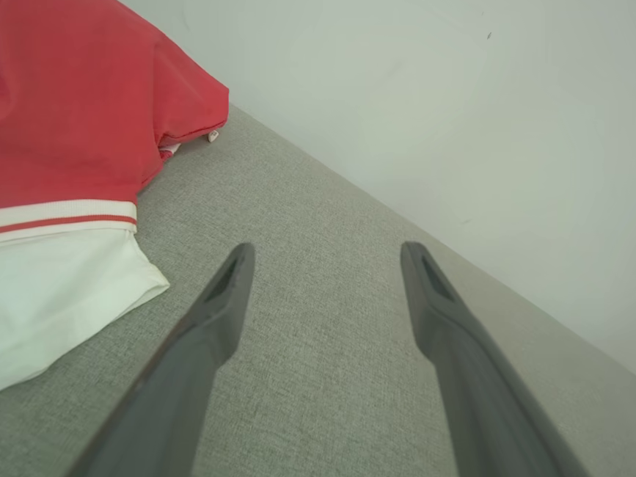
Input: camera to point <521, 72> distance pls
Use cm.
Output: 52.3 cm.
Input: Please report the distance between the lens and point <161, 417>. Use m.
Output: 0.061 m.
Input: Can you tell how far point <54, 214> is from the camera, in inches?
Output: 7.3 in.
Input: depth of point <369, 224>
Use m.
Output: 0.392 m.
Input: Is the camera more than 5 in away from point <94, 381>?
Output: Yes.
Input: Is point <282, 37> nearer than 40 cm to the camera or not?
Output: No.
